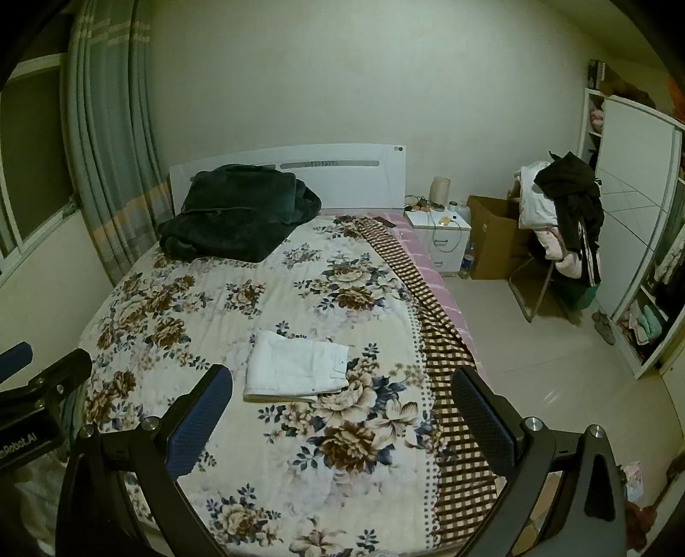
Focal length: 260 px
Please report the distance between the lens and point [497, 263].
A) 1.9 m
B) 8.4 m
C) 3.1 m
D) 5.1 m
A

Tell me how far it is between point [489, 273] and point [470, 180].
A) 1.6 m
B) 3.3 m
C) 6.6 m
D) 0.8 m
D

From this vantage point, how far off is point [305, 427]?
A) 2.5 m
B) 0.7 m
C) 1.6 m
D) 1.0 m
B

